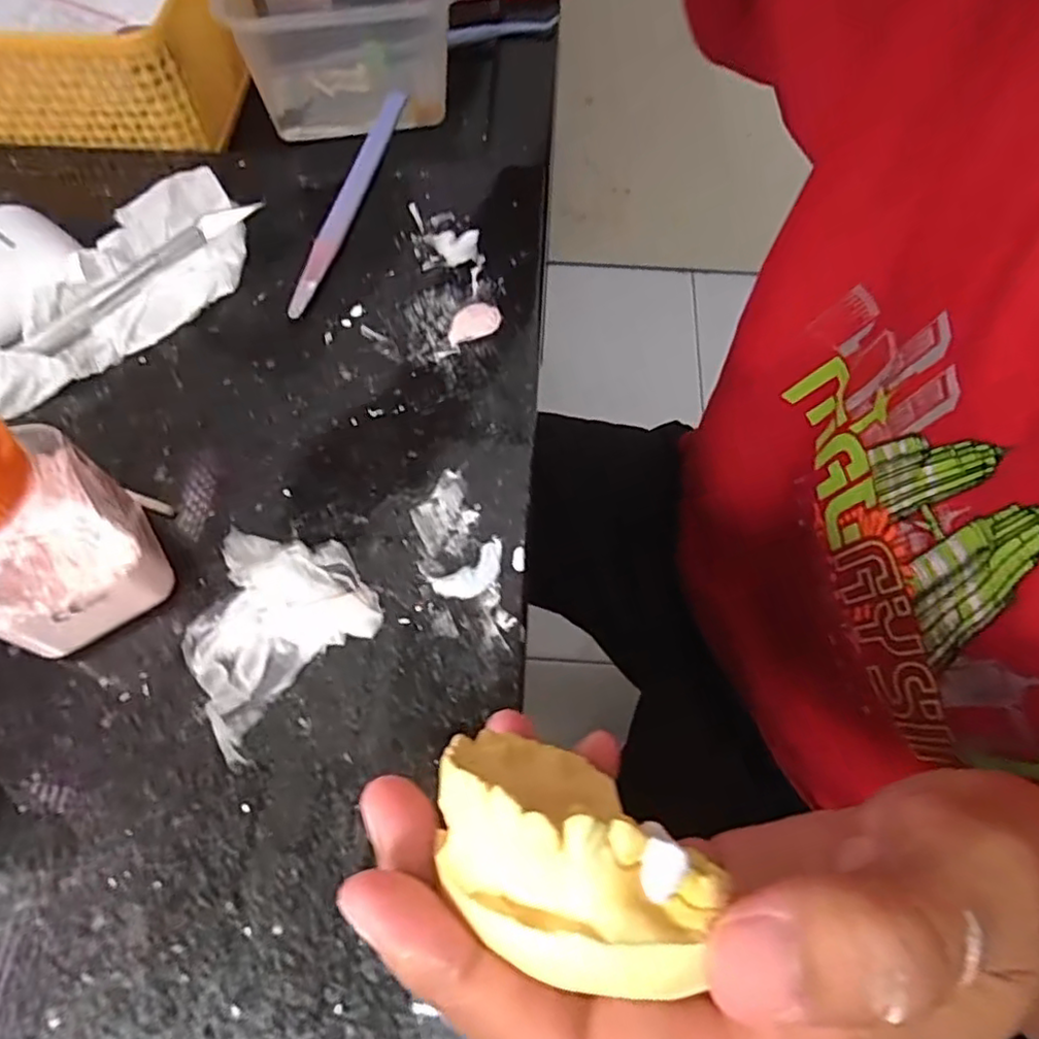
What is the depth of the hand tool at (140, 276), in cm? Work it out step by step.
Edges: (32, 353), (237, 205)
True size across the view: about 9.4 cm
Size in pixels = sqrt((237 - 32)^2 + (353 - 205)^2) = 253 px
Focal length: about 660 px
Distance = focal length * true size / size in pixels = 660 * 9.4 / 253 = 24.5 cm
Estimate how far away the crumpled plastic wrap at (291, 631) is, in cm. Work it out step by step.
Edges: (352, 560), (205, 708)
True size across the view: about 6.2 cm
Size in pixels = sqrt((352 - 205)^2 + (708 - 560)^2) = 209 px
Distance = focal length * true size / size in pixels = 660 * 6.2 / 209 = 19.6 cm
